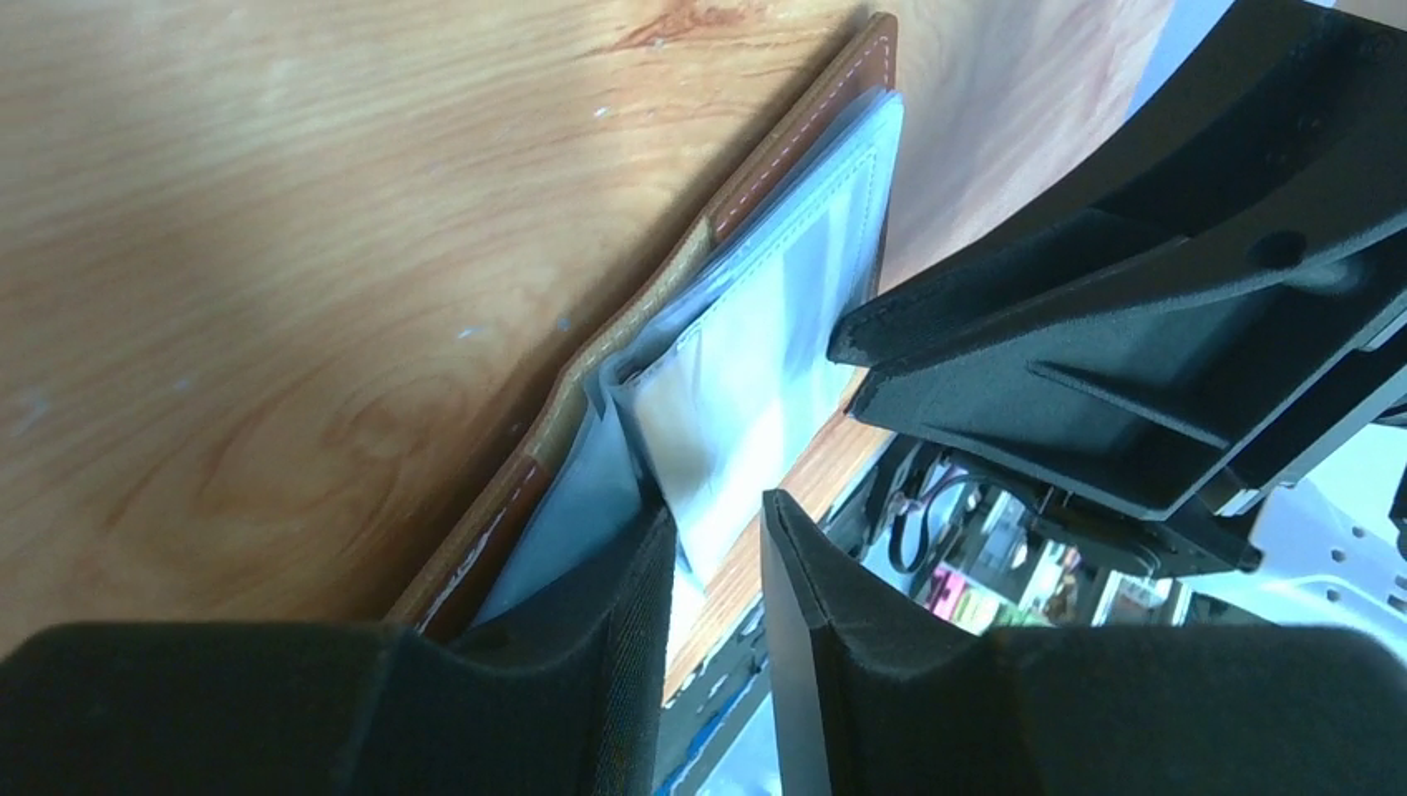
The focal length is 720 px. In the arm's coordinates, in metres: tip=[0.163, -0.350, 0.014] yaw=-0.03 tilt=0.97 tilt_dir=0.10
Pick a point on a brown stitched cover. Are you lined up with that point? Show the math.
Brown stitched cover: at (442, 597)
Where the gripper would land, going straight down: (710, 492)
Offset right in the picture ≈ -0.057 m
Offset up in the picture ≈ 0.033 m, ignoring height (the point only appears below the landing spot because of the viewpoint)
Picture right, in the arm's axes = (cos(yaw), sin(yaw)) = (cos(-0.03), sin(-0.03)) = (1.000, -0.030)
Picture up, in the arm's axes = (-sin(yaw), cos(yaw)) = (0.030, 1.000)
Move = offset right × picture right + offset up × picture up = -0.057 × (1.000, -0.030) + 0.033 × (0.030, 1.000) = (-0.056, 0.035) m
Target = tip + move = (0.163, -0.350) + (-0.056, 0.035) = (0.107, -0.315) m
Distance to move = √((-0.056)² + 0.035²) = 0.066 m
Lined up (within 0.02 m)? 0.066 ≥ 0.02, so no
